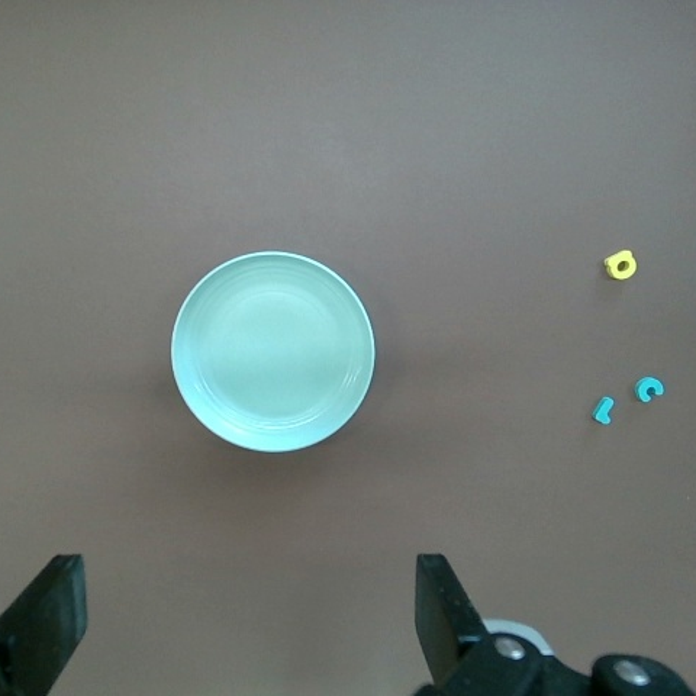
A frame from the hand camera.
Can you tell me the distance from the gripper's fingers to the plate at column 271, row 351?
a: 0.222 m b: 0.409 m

b

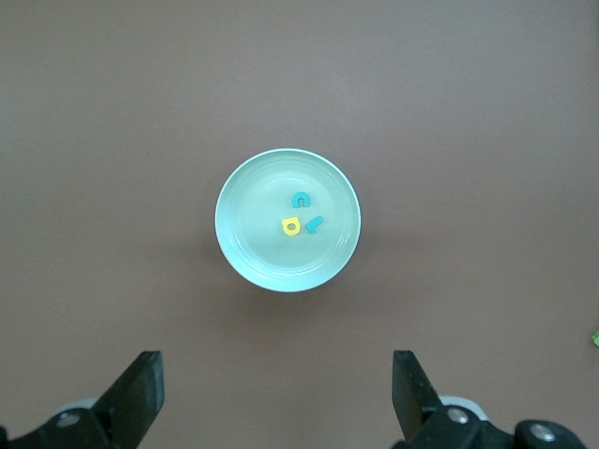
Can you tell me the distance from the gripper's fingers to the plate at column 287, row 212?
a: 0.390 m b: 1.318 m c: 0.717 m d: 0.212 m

a

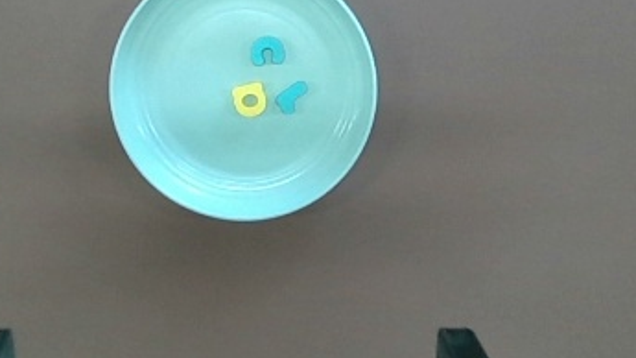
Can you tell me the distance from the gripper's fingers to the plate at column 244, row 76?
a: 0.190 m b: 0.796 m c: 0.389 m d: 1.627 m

c

